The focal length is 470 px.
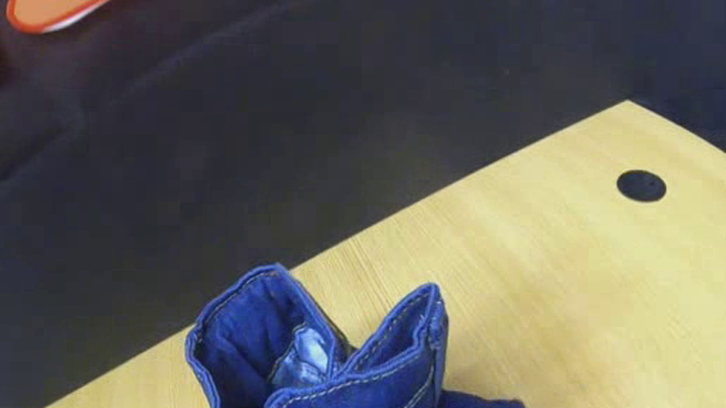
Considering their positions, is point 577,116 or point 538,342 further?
point 577,116

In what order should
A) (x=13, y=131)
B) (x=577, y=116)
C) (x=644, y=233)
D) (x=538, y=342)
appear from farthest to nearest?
(x=577, y=116)
(x=644, y=233)
(x=538, y=342)
(x=13, y=131)

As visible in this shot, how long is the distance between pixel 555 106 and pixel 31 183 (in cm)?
53.5

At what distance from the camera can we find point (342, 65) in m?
0.358

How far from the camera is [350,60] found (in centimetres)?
35.7

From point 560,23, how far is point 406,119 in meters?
0.217

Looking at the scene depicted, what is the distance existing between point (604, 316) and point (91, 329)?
0.523 m

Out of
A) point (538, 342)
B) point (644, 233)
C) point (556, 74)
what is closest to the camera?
point (538, 342)

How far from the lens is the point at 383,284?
0.454 metres

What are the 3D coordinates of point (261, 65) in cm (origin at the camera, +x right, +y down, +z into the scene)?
(-7.0, -12.3, 32.8)

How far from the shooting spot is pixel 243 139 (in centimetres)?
36.3

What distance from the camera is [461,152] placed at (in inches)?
19.12

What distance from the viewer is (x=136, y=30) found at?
268mm

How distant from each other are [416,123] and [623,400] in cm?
32.2

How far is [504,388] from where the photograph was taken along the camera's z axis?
1.059 feet

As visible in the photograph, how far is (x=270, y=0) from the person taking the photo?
297 mm

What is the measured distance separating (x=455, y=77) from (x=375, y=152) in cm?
11.5

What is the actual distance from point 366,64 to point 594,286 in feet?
0.949

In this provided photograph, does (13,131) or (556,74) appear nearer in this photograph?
(13,131)

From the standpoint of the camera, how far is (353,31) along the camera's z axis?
13.42 inches

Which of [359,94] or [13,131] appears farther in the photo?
[359,94]

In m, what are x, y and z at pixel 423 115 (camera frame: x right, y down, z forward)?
(0.059, -0.097, 0.426)

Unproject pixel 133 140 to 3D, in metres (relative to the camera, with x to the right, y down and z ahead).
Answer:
(-0.171, -0.064, 0.319)
